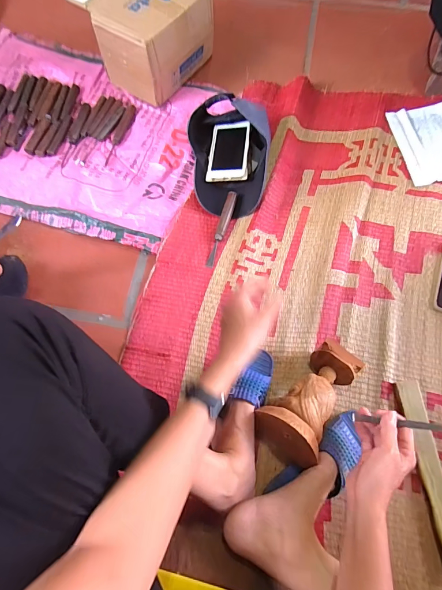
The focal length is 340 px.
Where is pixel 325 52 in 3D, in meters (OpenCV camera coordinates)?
(0.282, -0.656, 0.912)

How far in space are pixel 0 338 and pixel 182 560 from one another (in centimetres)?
40.6

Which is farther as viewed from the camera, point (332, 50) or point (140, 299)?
point (332, 50)

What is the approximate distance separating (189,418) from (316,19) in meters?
1.12

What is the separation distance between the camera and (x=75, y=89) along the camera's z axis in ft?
2.77

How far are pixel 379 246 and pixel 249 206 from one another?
284 mm

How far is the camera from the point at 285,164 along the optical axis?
74.7 cm

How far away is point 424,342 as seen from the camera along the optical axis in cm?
63.8

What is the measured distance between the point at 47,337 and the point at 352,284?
1.845ft

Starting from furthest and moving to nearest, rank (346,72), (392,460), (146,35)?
(346,72)
(146,35)
(392,460)

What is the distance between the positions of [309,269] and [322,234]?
85 mm

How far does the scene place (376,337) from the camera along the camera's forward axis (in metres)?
0.64

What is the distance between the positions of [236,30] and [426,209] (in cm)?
70.4

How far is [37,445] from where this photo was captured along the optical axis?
0.899ft

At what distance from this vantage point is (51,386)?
283 mm

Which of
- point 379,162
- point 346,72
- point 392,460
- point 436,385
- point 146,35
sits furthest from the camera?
point 346,72

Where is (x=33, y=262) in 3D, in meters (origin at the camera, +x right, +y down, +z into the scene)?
(-0.380, -0.065, 0.684)

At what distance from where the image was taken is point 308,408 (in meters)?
0.51

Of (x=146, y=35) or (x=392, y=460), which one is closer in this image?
(x=392, y=460)

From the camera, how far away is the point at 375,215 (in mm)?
727

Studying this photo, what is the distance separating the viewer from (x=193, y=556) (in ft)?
1.54

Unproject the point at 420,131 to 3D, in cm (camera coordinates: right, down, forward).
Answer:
(46.5, -38.1, 78.6)

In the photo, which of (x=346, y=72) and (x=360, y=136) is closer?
(x=360, y=136)
